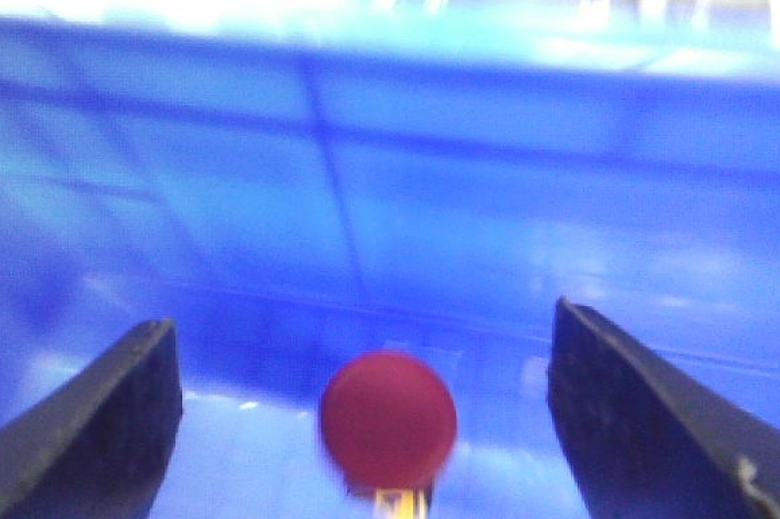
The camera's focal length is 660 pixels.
How far must the end effector move forward until its tips are level with the blue crate at (320, 188)? Tell me briefly.

Something like 10.2 cm.

distance left right from fingers to the blue crate at (320, 188)? Tell me briefly.

Estimate: 1.4 cm to the left.

